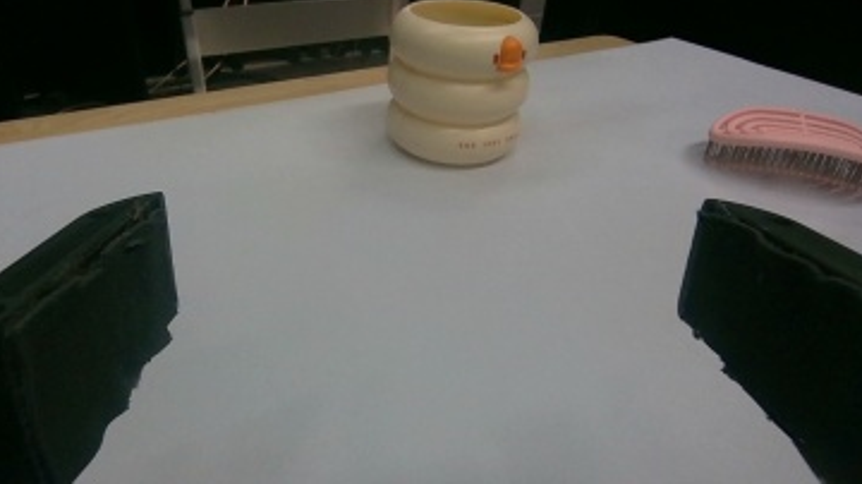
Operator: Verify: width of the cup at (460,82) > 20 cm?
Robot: No
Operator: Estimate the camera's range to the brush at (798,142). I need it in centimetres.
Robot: 36.2
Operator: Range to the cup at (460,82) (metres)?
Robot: 0.341
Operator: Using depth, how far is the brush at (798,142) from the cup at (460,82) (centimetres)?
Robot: 24.5
